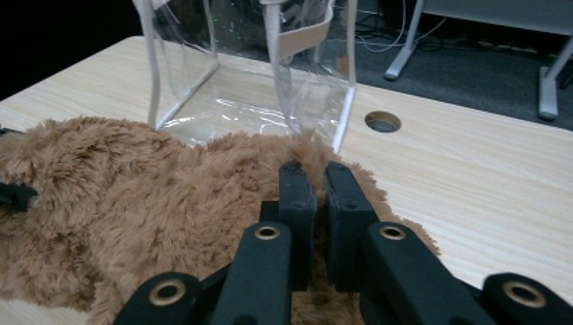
I need to know which of the surface at <544, 99> and the surface at <214, 98> is farther from the camera.
Options: the surface at <214, 98> | the surface at <544, 99>
Answer: the surface at <544, 99>
the depth at the surface at <353, 108>?
Options: 0.097 m | 0.442 m | 0.208 m
Answer: 0.442 m
Between the surface at <381, 253> and the surface at <506, 36>, what's closest to the camera?
Options: the surface at <381, 253> | the surface at <506, 36>
Answer: the surface at <381, 253>
So how far away from us is the surface at <24, 289> in this picture?
Options: 0.244 m | 0.170 m
Answer: 0.170 m
For this image, determine the depth of the surface at <395, 156>.
Options: 0.213 m | 0.370 m | 0.123 m | 0.071 m
Answer: 0.370 m
